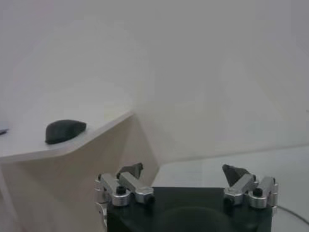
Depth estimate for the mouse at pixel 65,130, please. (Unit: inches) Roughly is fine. 17 in.
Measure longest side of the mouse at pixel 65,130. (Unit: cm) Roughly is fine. 9 cm.
